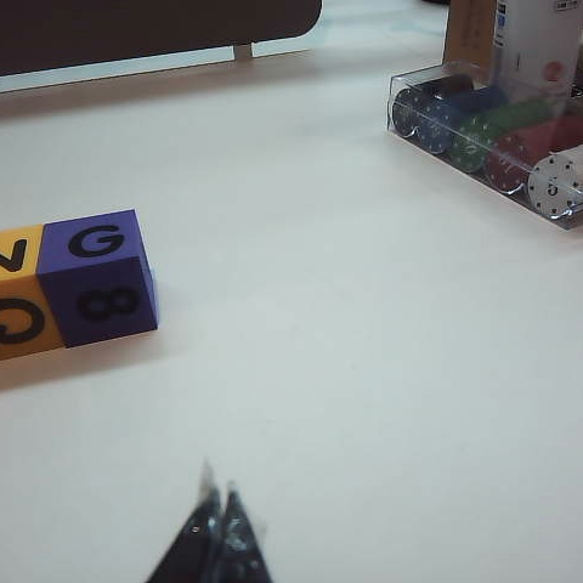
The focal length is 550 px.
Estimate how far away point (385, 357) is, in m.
0.284
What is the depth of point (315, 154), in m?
0.481
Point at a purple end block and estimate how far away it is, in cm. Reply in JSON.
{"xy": [94, 276], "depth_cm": 28.2}
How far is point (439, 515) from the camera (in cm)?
21.5
